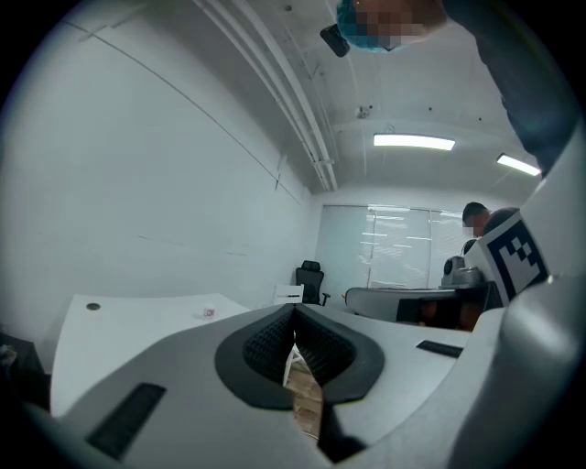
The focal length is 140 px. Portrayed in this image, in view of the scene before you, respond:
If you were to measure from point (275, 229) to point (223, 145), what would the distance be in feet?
3.858

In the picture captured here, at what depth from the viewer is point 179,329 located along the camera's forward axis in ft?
1.365

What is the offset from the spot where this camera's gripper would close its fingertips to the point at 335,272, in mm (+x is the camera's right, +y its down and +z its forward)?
(808, 635, 2431)

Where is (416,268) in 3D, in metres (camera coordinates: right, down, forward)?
(2.202, 0.579, 1.966)

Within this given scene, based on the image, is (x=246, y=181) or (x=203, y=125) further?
(x=246, y=181)

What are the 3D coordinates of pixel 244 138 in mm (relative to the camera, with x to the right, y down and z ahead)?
(-493, -1010, 1218)

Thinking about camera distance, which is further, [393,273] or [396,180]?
[396,180]

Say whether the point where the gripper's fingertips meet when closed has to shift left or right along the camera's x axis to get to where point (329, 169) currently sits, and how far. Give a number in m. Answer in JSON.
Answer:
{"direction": "right", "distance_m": 0.603}

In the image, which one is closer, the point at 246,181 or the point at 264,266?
the point at 246,181

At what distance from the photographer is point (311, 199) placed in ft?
9.738

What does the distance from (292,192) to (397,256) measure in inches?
85.85

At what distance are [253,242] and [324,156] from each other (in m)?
1.610

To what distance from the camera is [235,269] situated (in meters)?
1.327

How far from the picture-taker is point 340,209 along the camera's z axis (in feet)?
8.907

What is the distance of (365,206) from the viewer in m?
2.518

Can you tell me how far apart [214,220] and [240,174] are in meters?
0.529

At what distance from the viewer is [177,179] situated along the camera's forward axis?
2.482 feet

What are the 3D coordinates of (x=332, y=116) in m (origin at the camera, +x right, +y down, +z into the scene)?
(0.713, -2.136, 1.969)

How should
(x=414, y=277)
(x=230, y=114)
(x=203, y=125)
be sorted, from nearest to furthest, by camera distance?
1. (x=203, y=125)
2. (x=230, y=114)
3. (x=414, y=277)

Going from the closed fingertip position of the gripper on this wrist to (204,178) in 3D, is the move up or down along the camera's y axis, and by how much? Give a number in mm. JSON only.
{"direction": "up", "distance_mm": 514}

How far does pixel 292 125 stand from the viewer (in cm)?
139.2

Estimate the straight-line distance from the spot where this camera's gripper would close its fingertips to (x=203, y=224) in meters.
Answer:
1.146

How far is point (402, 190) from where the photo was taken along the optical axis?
7.388ft

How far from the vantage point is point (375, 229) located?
2.383 metres

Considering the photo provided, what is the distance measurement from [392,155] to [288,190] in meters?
2.474

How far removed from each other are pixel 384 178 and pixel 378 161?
42.2 centimetres

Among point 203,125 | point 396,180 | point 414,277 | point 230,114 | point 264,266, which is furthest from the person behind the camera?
point 396,180
